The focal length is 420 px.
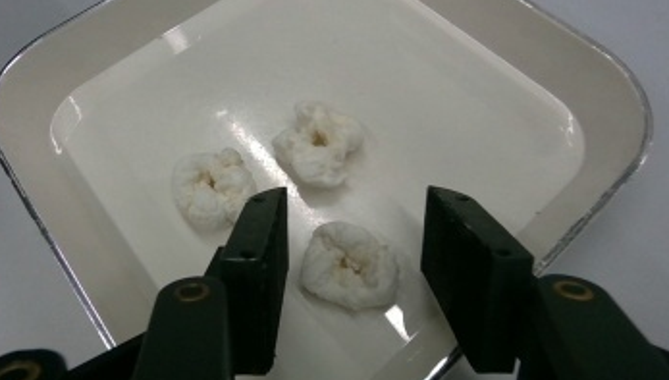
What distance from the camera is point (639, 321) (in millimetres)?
108

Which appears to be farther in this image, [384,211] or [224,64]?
[224,64]

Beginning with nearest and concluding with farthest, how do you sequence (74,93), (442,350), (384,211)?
(442,350), (384,211), (74,93)

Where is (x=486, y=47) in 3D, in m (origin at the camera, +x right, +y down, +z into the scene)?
(0.052, -0.049, 0.145)

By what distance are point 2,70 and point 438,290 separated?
14.1 cm

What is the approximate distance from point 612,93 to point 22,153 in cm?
17.2

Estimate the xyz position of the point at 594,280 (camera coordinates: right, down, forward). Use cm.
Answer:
(6.9, 2.4, 11.3)

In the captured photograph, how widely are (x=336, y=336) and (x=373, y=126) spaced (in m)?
0.064

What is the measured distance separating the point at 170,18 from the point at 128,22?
1.5 centimetres

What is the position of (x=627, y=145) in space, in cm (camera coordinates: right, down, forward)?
(7.7, -1.2, 11.2)

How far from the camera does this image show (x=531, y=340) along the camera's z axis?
64 mm

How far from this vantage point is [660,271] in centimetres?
11.4

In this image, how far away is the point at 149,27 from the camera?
149 millimetres

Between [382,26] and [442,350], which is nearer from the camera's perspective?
[442,350]

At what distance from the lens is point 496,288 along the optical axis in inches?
2.64

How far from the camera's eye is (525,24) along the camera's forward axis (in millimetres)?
133

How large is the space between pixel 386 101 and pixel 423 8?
44 millimetres

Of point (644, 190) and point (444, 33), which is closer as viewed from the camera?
point (644, 190)

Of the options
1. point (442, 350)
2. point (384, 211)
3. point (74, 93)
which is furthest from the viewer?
point (74, 93)

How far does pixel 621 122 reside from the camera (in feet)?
0.385

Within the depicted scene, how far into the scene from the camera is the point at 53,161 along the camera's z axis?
12.8 centimetres

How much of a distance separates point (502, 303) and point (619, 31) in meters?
0.133

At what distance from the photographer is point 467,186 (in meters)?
0.123
